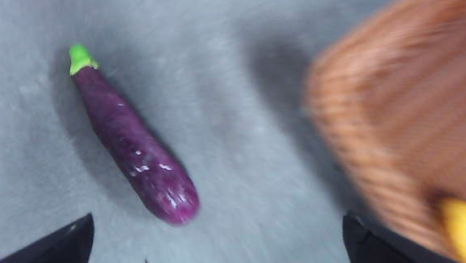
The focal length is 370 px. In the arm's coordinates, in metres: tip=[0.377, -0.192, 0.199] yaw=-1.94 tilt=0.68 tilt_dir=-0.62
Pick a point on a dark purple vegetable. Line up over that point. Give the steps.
Dark purple vegetable: at (161, 182)
Where the gripper would land: (177, 247)
Offset right in the image ≈ -0.016 m
Offset up in the image ≈ 0.045 m
Image right, in the arm's axes = (cos(yaw), sin(yaw)) = (cos(-1.94), sin(-1.94)) = (-0.361, -0.933)
Image up, in the arm's axes = (-sin(yaw), cos(yaw)) = (0.933, -0.361)
Move = offset right * image right + offset up * image up = -0.016 * (-0.361, -0.933) + 0.045 * (0.933, -0.361) = (0.048, -0.001) m
New position = tip + move = (0.377, -0.192) + (0.048, -0.001) = (0.425, -0.193) m
Length of the move = sqrt(0.048^2 + (-0.001)^2) = 0.048 m
Lined up before the move (within 0.02 m)? 0.048 >= 0.02, so no
